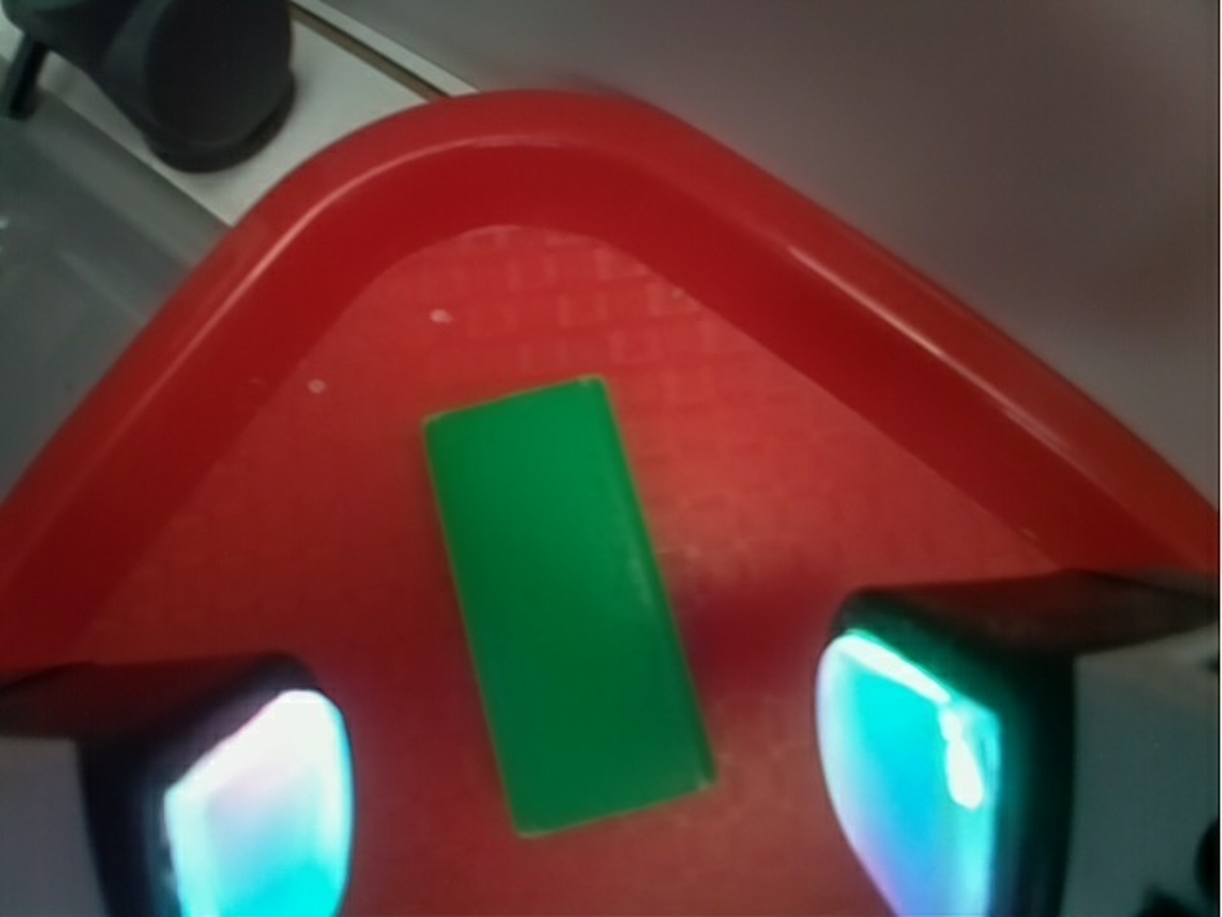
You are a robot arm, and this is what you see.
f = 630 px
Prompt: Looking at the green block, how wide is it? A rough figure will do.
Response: 28 mm

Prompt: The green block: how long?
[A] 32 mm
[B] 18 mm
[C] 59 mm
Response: [C] 59 mm

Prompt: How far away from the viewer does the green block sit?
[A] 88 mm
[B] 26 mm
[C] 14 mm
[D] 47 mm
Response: [A] 88 mm

